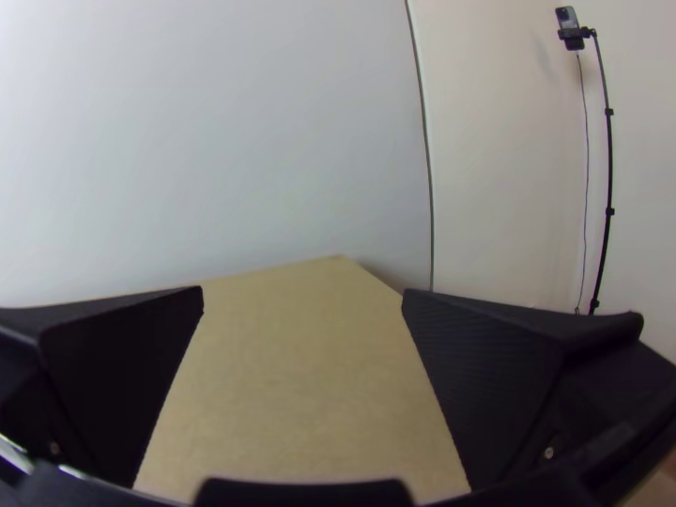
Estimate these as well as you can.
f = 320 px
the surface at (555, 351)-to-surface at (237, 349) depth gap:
0.29 metres
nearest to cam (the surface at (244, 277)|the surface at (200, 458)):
The surface at (200, 458)
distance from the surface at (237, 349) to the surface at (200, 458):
0.15 metres
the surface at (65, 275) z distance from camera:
0.45 metres
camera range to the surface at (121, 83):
0.40 metres
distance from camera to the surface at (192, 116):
0.48 metres
